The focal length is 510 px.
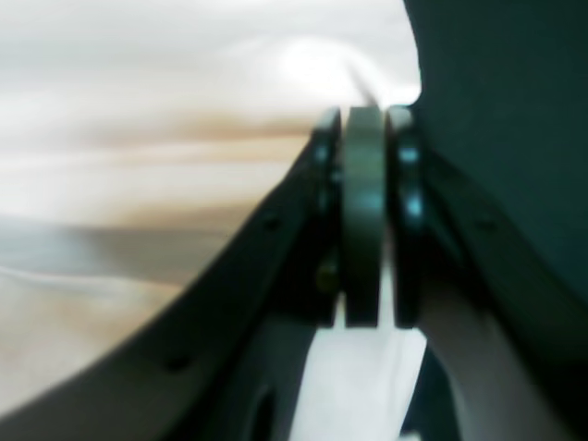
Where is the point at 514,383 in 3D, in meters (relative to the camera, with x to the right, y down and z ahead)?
(0.027, 0.020, 0.059)

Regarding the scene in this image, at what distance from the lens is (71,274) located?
0.21 m

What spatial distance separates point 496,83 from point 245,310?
184 mm

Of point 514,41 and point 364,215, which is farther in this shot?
point 514,41

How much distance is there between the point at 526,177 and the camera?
21.7cm

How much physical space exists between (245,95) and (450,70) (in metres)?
0.09

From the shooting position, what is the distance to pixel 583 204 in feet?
0.72

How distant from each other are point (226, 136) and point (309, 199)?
0.12m

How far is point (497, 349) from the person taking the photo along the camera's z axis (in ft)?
0.21

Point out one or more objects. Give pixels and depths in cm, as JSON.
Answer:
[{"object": "shirt", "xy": [62, 130], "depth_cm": 20.3}]

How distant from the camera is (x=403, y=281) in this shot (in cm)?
9.5

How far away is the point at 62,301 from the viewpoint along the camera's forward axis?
0.698ft

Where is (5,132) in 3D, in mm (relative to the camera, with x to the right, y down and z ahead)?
(-104, -33, 203)

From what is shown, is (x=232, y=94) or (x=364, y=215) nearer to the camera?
(x=364, y=215)

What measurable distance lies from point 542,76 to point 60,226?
0.21 metres

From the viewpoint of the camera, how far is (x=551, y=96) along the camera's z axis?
8.31 inches

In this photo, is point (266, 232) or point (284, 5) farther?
point (284, 5)

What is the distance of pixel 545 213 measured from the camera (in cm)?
22.0
